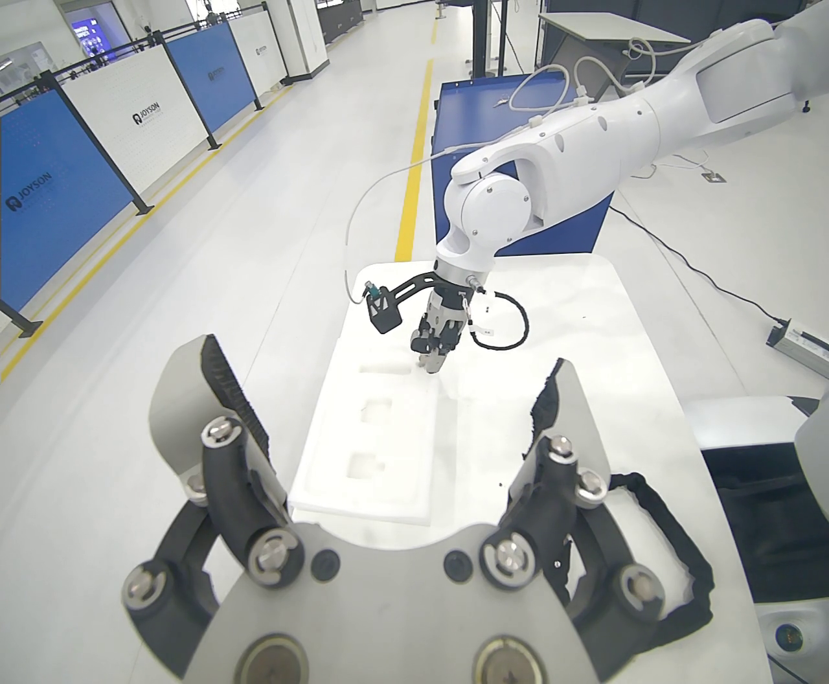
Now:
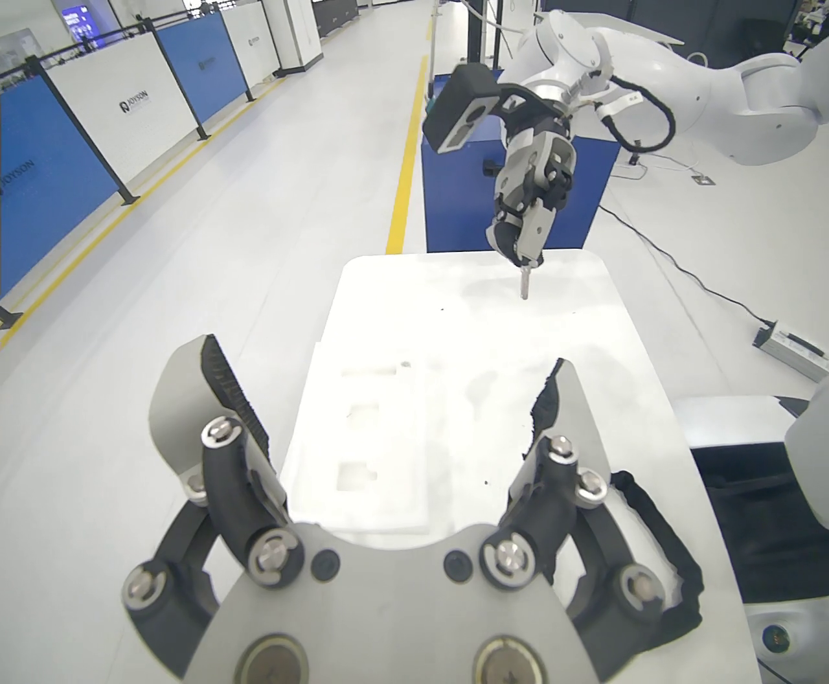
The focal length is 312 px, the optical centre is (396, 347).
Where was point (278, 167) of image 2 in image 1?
[287, 174]
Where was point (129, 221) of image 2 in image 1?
[143, 231]
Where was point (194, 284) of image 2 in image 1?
[209, 291]
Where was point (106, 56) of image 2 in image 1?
[118, 69]
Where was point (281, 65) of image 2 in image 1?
[288, 72]
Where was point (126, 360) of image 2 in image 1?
[144, 366]
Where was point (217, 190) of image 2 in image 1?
[228, 199]
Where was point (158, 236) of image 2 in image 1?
[173, 245]
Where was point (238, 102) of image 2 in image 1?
[247, 110]
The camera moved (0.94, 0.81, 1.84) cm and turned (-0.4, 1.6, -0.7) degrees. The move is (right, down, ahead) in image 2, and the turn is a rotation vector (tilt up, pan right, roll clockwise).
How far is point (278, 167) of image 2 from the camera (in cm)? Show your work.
Same point in image 1: (287, 174)
Lens distortion: small
Corrected for the turn = (287, 174) rotated by (0.4, -1.6, 0.7) degrees = (279, 168)
Shift in x = 279 − 278 = 1 px, too small to triangulate
Depth by eye ≈ 266.8 cm
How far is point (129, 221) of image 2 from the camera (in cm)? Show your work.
Same point in image 1: (143, 231)
Lens distortion: too large to triangulate
Depth by eye ≈ 245.4 cm
